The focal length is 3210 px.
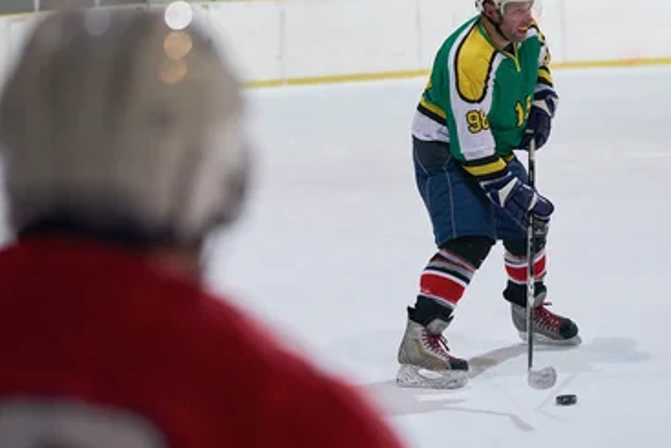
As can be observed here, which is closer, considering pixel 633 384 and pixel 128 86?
pixel 128 86

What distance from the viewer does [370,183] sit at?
1438 cm

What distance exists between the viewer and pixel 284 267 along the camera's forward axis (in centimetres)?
1070

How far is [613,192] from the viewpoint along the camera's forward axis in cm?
1350

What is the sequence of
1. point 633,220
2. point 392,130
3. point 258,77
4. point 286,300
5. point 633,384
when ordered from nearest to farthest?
point 633,384 < point 286,300 < point 633,220 < point 392,130 < point 258,77

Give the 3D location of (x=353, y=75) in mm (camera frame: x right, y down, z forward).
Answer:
(141, -1146, 24834)

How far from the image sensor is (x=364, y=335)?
8783mm

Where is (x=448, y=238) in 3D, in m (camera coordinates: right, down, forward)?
(0.27, 0.03, 7.59)

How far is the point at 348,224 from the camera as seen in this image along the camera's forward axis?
1239 centimetres

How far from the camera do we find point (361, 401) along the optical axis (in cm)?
162

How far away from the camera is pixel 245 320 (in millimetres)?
1604

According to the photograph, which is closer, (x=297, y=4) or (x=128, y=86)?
(x=128, y=86)

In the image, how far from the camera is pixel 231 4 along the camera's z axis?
24.2m

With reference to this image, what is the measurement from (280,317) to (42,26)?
750 centimetres

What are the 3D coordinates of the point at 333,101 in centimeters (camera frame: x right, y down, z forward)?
(-1, -84, 2204)

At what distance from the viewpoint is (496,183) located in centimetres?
738

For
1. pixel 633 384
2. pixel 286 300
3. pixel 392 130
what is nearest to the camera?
pixel 633 384

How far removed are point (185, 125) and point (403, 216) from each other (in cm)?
1100

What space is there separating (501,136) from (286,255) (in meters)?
3.47

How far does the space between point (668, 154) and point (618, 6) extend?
9.46 metres

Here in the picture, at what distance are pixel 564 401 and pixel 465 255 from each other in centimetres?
53

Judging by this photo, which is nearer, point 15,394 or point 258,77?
point 15,394

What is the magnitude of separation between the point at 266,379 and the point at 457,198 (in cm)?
605
